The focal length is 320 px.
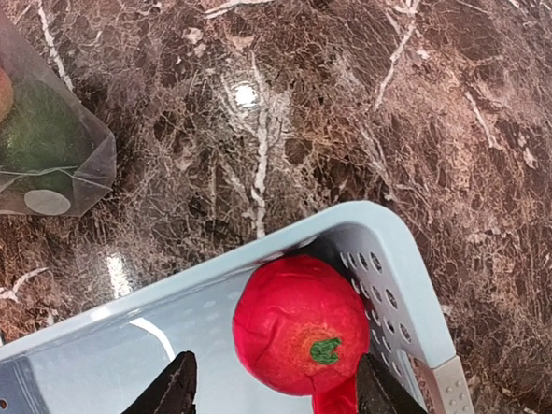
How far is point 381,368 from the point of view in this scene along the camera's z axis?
0.079 metres

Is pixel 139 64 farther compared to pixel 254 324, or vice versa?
pixel 139 64

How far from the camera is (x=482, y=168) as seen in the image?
0.182 metres

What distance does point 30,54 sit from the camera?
0.427ft

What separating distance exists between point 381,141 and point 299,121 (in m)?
0.052

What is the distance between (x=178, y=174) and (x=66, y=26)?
0.181 m

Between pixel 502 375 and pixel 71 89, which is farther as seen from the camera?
pixel 71 89

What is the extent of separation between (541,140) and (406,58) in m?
0.124

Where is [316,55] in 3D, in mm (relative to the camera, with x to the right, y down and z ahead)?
(26, -99, 192)

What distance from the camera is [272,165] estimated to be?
185 millimetres

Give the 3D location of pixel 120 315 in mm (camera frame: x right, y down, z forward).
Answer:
(-53, 37, 97)

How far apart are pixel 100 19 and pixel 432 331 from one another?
11.61 inches

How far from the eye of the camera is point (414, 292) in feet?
0.305

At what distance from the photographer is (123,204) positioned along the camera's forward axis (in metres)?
0.184

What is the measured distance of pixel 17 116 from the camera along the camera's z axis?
11.7 centimetres

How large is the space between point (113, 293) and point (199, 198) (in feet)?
0.272

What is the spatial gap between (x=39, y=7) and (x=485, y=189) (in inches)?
16.08

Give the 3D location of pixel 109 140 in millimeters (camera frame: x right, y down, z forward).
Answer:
(-105, -42, 181)

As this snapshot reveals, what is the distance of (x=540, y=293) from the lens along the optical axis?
0.171m

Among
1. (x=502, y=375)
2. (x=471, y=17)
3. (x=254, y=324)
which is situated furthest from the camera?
(x=471, y=17)

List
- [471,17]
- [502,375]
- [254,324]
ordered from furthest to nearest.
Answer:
[471,17] > [502,375] > [254,324]

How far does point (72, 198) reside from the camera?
163 millimetres
